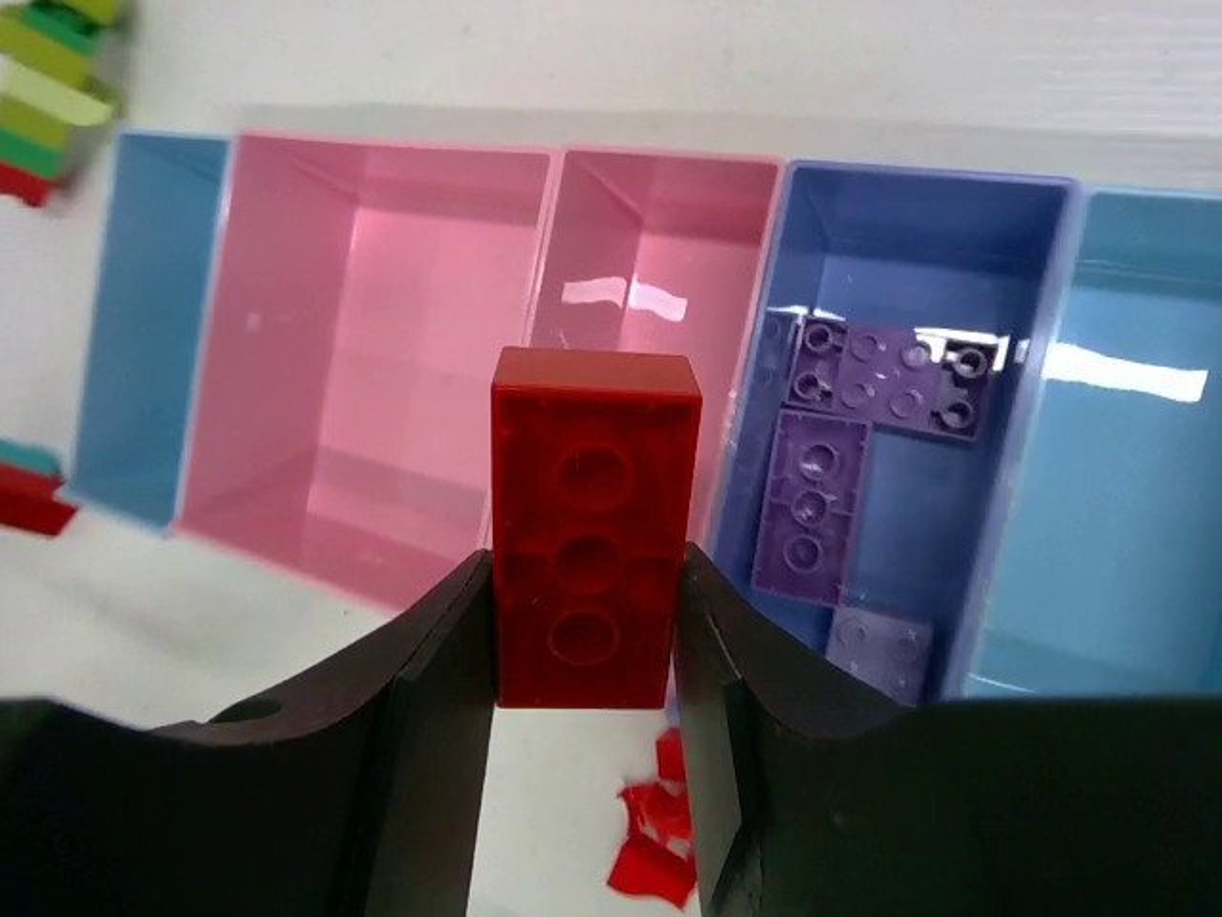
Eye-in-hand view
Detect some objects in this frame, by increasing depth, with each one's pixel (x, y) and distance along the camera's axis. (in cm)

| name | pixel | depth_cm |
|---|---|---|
| light blue plastic bin | [1108, 577] | 24.0 |
| purple toy brick | [967, 367] | 24.0 |
| purple toy brick | [884, 375] | 24.7 |
| purple toy brick | [890, 654] | 24.7 |
| dark blue plastic bin | [984, 258] | 24.7 |
| purple toy brick | [812, 497] | 25.8 |
| purple toy brick | [812, 384] | 25.8 |
| pink plastic bin | [644, 251] | 30.2 |
| light blue plastic bin | [165, 207] | 35.1 |
| pink plastic bin | [367, 298] | 35.7 |

